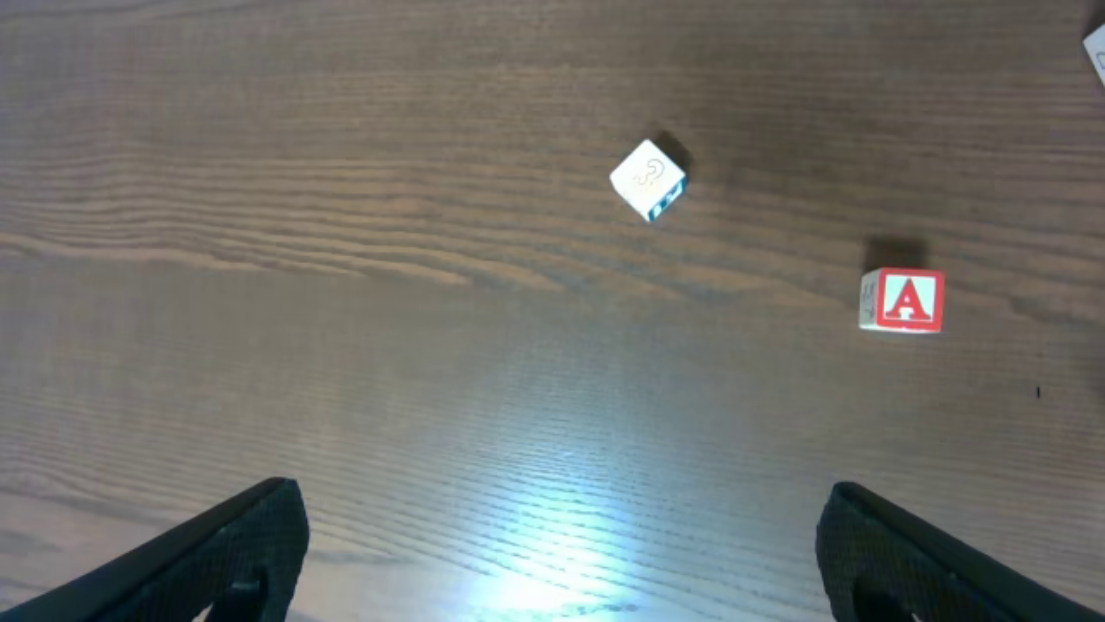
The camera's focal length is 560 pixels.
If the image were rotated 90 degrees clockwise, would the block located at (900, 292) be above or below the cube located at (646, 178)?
below
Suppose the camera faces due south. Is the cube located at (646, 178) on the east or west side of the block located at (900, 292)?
east
